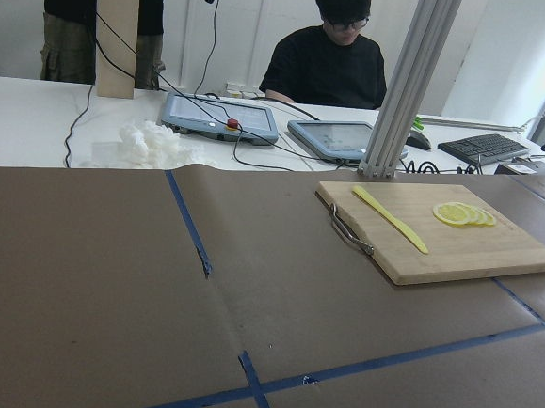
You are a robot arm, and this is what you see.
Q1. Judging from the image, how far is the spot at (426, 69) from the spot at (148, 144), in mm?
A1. 531

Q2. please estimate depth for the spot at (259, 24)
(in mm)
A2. 2555

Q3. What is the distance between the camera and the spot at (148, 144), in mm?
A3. 864

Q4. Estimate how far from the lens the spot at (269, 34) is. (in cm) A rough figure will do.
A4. 261

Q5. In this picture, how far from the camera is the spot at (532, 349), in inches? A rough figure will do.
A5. 20

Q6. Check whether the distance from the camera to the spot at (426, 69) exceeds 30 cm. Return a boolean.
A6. True

